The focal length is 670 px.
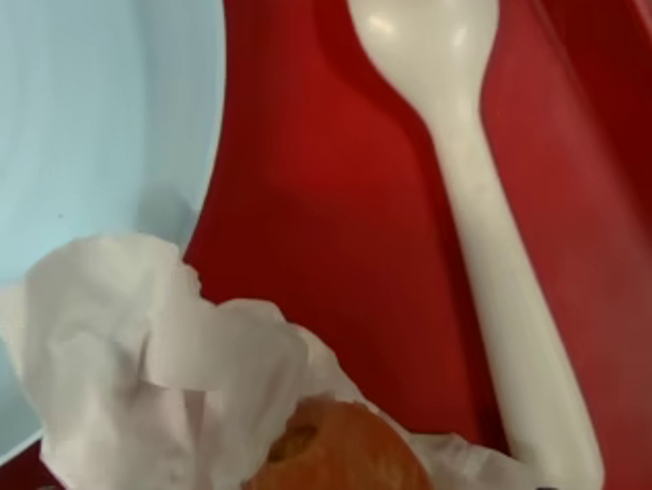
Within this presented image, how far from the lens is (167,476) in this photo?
11.4cm

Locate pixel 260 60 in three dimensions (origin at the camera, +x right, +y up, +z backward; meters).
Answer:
(-0.015, 0.041, -0.150)

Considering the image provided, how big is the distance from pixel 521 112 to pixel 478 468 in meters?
0.083

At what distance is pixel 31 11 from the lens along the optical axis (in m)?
0.139

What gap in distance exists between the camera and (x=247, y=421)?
0.118 m

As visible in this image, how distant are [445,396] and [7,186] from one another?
111mm

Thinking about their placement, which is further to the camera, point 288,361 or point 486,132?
point 486,132

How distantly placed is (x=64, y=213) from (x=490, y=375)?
0.106 meters

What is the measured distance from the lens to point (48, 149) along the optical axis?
0.463 ft

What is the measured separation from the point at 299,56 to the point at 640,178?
8.8cm

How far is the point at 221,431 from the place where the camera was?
0.383 ft

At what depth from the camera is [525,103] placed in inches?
6.36

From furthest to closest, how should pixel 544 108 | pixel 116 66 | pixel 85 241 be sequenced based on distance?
pixel 544 108
pixel 116 66
pixel 85 241

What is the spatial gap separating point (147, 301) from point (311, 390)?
1.62 inches

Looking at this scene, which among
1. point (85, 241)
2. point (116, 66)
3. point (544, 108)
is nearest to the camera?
point (85, 241)

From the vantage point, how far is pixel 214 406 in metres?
0.115

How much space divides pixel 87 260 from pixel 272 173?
0.053 m

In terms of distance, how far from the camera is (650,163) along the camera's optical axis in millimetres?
163

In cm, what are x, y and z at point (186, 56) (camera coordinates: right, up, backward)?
(-2.9, 3.8, -13.7)

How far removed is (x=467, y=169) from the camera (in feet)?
0.511

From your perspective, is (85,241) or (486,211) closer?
(85,241)

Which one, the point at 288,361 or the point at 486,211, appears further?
the point at 486,211

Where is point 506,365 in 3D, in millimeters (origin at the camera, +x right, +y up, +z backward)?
(43, -29, -159)
